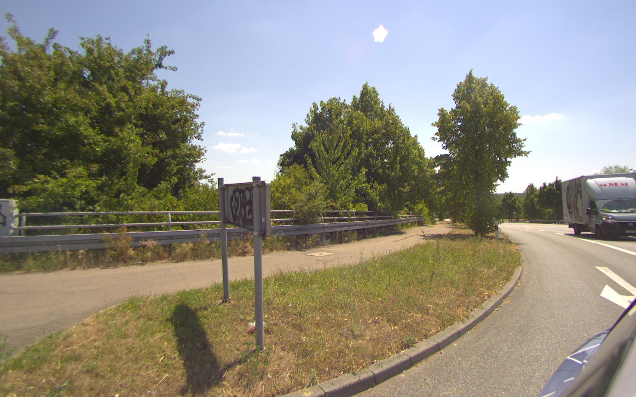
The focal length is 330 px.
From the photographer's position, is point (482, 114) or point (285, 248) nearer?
point (285, 248)

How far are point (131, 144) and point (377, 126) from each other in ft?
43.5

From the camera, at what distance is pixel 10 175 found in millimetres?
7341

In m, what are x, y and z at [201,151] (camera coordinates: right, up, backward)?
(-3.81, 1.42, -11.16)

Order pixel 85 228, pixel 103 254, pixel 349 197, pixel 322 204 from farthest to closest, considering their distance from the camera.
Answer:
pixel 349 197 → pixel 322 204 → pixel 85 228 → pixel 103 254

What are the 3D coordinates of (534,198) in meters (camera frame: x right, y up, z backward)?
(50.01, -0.71, -74.47)

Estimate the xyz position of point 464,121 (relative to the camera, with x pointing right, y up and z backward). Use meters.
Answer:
(7.79, 3.63, -17.01)

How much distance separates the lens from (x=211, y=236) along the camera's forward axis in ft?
26.9

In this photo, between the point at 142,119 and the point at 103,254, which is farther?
the point at 142,119

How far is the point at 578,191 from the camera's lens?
19439 millimetres

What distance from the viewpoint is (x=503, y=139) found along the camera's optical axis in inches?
635

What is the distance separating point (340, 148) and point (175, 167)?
261 inches

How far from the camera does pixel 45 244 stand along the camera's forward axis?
6.51 metres

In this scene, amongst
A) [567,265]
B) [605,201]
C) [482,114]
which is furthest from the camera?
[605,201]

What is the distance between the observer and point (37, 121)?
8.10 m

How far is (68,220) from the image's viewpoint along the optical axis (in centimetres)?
725

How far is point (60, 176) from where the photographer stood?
737 centimetres

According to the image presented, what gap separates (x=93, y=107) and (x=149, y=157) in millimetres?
2282

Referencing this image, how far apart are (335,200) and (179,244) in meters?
6.50

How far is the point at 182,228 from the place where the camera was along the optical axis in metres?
8.22

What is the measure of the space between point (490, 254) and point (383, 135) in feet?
37.9

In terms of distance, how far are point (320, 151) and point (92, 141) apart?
327 inches

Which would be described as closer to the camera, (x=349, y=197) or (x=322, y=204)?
(x=322, y=204)
